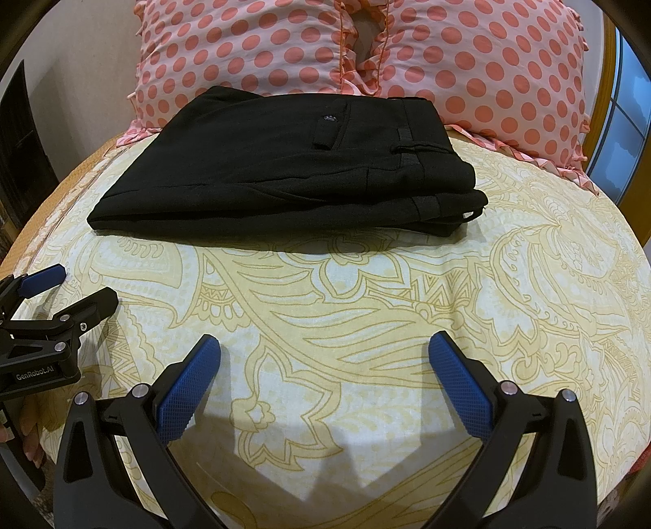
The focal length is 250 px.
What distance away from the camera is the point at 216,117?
24.9cm

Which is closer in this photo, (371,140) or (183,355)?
(183,355)

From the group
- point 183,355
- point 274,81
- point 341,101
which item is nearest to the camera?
point 183,355

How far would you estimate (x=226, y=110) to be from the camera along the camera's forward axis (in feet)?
0.831

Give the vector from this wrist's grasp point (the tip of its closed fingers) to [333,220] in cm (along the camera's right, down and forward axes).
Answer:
(0.3, -6.0, 0.4)

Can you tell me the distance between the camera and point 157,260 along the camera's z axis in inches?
5.63

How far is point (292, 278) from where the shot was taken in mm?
134

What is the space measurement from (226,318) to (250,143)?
0.158 metres

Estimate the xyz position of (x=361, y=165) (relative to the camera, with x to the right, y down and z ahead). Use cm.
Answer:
(2.3, -6.6, 15.5)

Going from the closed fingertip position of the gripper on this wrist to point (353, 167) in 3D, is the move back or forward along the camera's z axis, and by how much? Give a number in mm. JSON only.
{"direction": "forward", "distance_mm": 26}

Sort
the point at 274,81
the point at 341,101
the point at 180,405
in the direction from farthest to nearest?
the point at 274,81 → the point at 341,101 → the point at 180,405

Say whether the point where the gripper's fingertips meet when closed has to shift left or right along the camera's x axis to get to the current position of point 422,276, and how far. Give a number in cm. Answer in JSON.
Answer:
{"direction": "right", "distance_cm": 5.3}

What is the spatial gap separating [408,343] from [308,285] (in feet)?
0.191

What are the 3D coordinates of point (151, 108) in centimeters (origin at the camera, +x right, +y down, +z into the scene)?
(-32.0, -28.8, 30.6)

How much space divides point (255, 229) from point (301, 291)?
46mm

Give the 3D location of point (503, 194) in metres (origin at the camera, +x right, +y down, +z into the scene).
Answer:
(0.172, -0.069, 0.191)

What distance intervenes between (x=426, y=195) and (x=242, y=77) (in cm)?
33.0

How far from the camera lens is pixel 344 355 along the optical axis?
0.106 metres

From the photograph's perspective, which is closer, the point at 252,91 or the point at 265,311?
the point at 265,311

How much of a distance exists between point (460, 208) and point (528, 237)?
90mm

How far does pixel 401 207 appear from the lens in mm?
130

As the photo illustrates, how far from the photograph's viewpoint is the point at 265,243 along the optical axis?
150 millimetres

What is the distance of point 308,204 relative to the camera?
133mm

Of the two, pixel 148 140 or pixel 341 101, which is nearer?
pixel 341 101

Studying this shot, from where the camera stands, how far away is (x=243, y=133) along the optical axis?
0.213m

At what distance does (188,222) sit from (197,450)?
0.132 metres

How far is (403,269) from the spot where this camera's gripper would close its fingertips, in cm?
5.5
